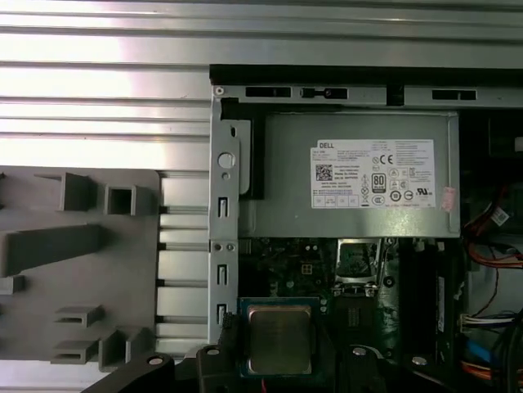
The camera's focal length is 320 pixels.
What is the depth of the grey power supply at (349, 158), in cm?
19.7
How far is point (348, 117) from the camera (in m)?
0.200
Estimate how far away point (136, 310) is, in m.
0.345
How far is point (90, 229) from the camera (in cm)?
33.1
